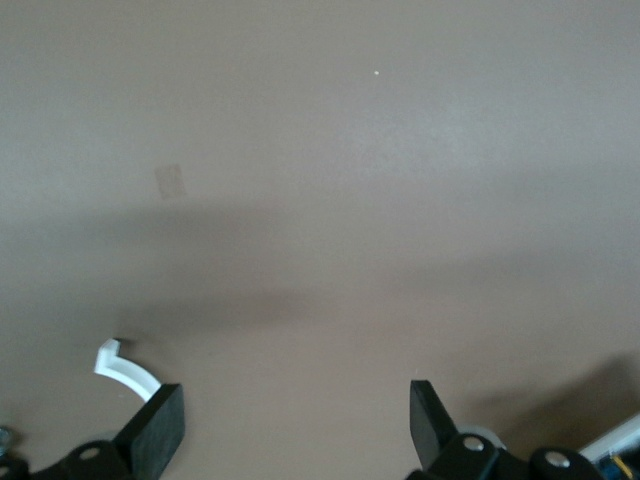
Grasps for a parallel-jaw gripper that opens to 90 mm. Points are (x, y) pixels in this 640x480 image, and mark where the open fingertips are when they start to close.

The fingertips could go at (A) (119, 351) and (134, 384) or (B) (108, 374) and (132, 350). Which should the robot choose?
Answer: B

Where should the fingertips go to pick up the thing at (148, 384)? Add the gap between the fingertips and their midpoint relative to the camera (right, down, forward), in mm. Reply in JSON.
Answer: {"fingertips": [[113, 379], [140, 356]], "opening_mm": 38, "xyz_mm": [-196, 123, 383]}

